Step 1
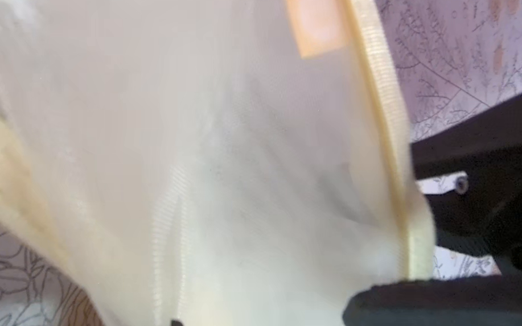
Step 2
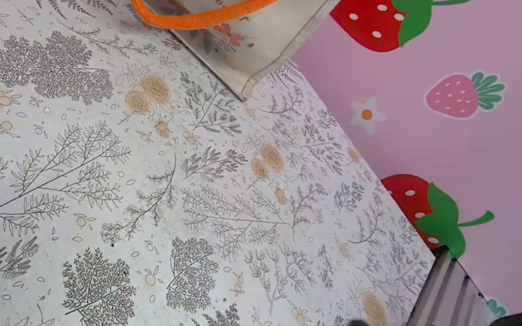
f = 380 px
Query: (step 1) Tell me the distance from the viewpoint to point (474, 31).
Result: 27.6 cm
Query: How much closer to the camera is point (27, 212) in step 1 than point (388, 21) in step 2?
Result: 60.2 cm
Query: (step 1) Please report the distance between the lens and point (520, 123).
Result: 13.8 cm
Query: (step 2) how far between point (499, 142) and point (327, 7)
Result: 38.4 cm
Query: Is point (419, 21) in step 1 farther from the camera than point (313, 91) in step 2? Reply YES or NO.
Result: NO
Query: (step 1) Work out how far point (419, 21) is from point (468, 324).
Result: 14.5 cm
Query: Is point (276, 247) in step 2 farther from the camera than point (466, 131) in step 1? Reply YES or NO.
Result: YES
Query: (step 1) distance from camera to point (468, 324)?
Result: 12.3 cm
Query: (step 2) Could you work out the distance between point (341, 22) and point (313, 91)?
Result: 12.6 cm
